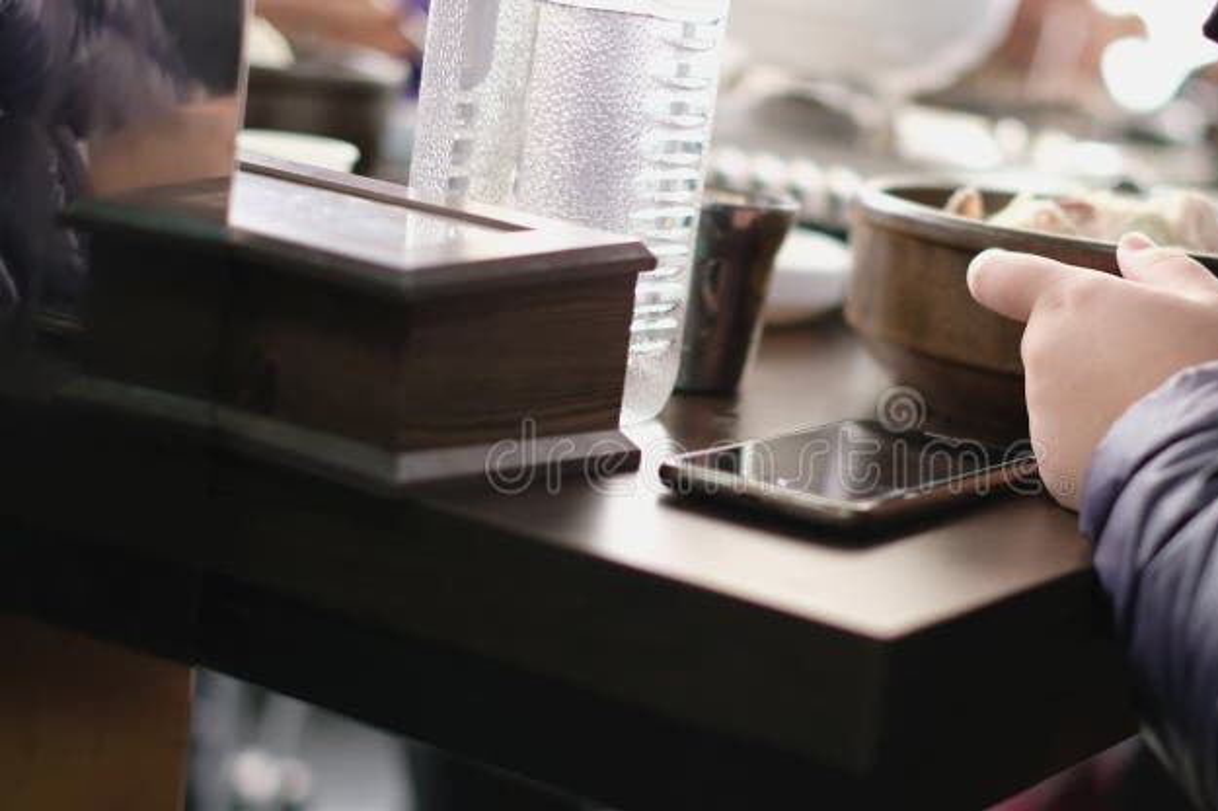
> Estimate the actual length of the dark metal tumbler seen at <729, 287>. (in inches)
3.4 in.
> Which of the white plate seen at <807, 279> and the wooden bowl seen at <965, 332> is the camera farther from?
The white plate.
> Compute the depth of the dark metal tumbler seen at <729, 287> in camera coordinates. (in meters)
1.208 m.
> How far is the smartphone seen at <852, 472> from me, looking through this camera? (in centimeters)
104.0 cm.
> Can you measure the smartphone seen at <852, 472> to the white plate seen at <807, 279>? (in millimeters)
372 mm.
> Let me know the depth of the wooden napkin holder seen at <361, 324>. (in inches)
38.1 in.
